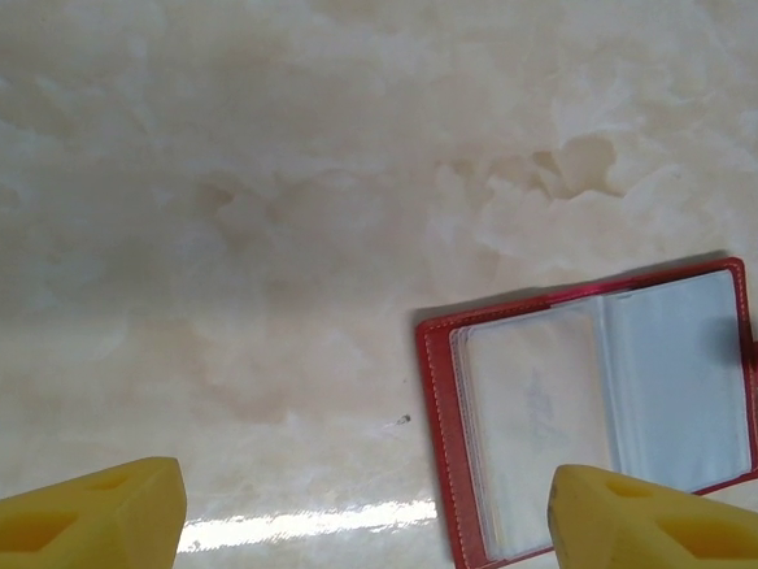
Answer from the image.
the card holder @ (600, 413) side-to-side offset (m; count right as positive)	0.10
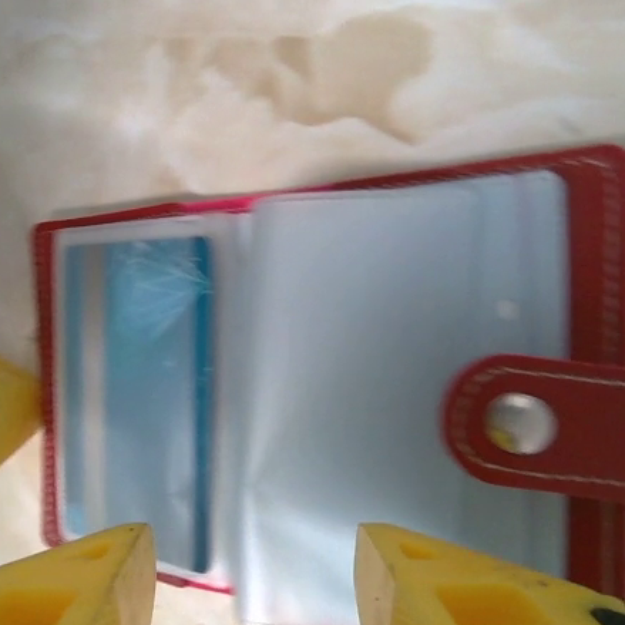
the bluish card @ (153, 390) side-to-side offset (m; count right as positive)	-0.03
